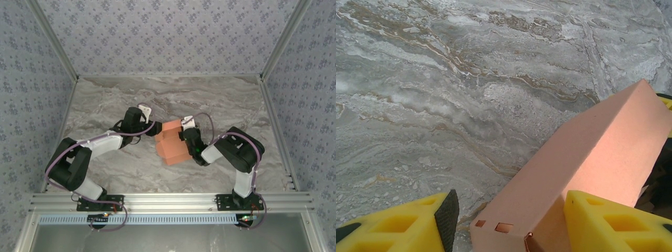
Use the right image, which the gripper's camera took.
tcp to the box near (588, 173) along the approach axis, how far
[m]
0.017 meters
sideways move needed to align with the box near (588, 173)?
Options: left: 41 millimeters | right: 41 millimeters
right: 41 millimeters
